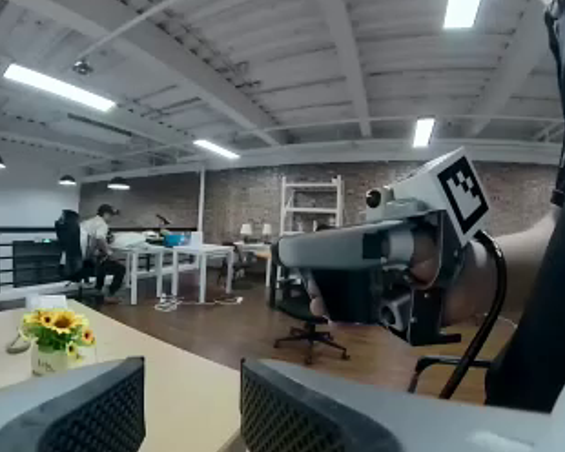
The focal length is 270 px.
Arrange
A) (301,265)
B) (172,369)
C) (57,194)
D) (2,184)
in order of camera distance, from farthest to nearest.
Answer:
(57,194) → (2,184) → (172,369) → (301,265)

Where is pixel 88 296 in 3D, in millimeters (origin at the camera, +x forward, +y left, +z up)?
(2831, 2407, -925)

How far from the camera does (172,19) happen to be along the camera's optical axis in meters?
2.038

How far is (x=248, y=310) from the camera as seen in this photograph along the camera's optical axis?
359.1cm

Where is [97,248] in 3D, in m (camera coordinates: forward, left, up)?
(2.767, 2.177, -0.277)

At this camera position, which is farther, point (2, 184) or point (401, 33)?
point (2, 184)

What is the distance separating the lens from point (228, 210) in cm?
533.4

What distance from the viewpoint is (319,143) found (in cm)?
498.9

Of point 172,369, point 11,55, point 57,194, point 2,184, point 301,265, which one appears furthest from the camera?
point 57,194

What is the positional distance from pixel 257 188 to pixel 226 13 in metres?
3.455

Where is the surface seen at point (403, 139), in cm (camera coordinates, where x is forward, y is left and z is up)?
(474.8, -210.6, 143.9)

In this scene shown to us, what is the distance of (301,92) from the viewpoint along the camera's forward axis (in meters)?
3.656

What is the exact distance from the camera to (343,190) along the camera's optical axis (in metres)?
5.110

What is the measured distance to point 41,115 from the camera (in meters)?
3.342

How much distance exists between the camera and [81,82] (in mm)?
2753

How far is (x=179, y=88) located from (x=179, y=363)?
3.628 metres

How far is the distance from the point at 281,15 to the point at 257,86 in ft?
4.483

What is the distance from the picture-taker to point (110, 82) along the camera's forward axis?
2.901 m

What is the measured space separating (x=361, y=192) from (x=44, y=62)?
5175 millimetres

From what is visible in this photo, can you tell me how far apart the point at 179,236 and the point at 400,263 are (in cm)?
416.4

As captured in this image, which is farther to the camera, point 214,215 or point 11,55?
point 214,215

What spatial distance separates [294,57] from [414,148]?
2968mm

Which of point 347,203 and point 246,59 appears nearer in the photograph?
point 246,59
